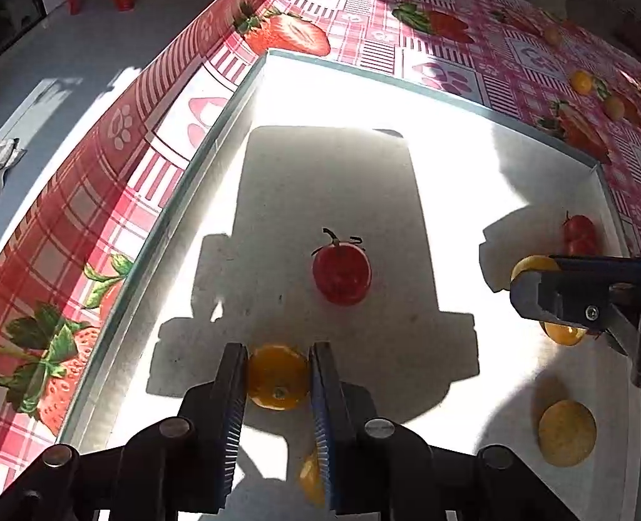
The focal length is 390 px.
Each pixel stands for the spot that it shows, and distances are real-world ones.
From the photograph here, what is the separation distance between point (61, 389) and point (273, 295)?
0.286 feet

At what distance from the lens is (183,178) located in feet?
0.429

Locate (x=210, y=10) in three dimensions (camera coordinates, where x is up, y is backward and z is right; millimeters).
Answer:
(138, -174, -57)

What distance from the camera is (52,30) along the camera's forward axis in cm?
125.6

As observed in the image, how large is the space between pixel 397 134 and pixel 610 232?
13.0 centimetres

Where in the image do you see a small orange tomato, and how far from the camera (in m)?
(276, 377), 0.114 m

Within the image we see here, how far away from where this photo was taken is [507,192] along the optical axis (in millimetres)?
198

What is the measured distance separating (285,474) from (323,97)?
0.568 ft

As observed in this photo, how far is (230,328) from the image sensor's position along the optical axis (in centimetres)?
13.5

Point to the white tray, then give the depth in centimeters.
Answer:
(400, 96), 18.6 centimeters

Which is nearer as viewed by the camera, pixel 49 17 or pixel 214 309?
pixel 214 309

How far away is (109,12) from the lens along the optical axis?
137.3cm

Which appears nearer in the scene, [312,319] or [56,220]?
[56,220]

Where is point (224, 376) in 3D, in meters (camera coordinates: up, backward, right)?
(-0.032, -0.100, -0.026)

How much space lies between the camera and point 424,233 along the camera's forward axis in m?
0.172

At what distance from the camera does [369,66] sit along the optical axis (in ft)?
0.825

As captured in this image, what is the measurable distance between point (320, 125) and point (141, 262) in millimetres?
126

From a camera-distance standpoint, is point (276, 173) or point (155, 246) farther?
point (276, 173)

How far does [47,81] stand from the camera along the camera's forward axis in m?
1.056
